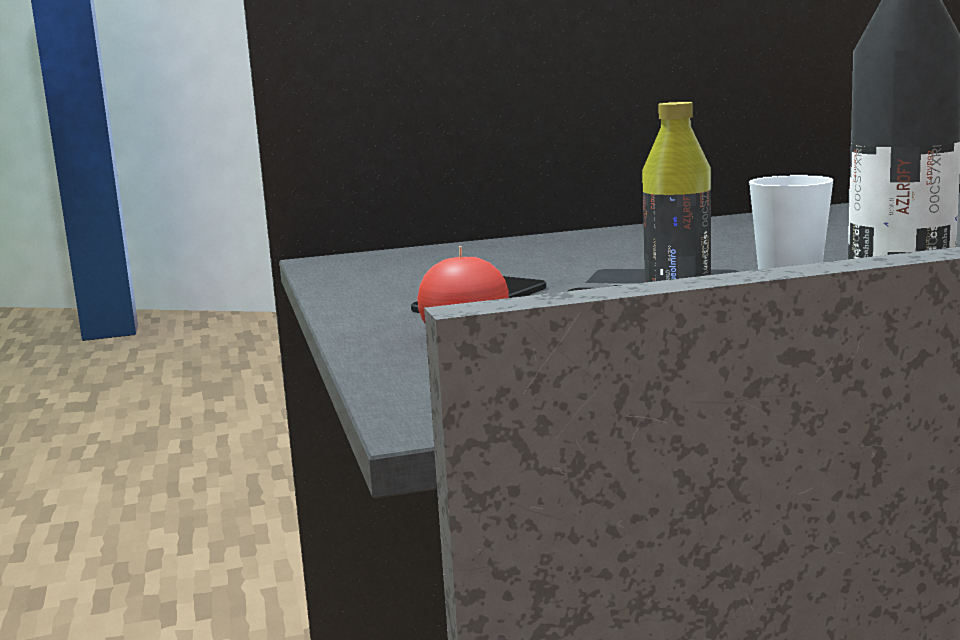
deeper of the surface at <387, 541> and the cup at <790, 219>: The surface at <387, 541>.
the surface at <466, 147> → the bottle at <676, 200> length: 52.8 cm.
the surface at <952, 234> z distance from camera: 92.3 cm.
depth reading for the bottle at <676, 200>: 97.9 cm.
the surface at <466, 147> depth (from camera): 145.4 cm.
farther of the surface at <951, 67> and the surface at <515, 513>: The surface at <951, 67>.
